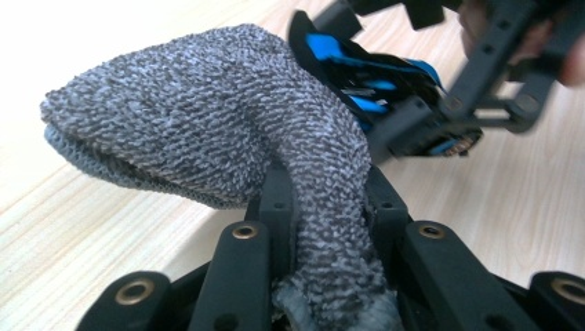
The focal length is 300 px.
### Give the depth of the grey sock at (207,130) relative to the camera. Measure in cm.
The grey sock at (207,130) lies at roughly 9.5 centimetres from the camera.

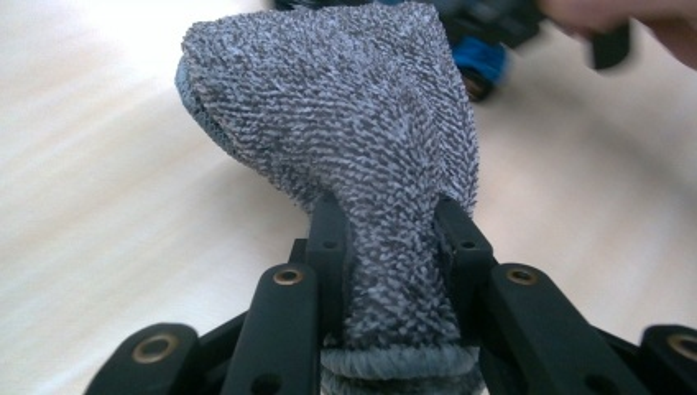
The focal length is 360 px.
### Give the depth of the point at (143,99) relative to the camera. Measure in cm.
The point at (143,99) lies at roughly 19.9 centimetres from the camera.

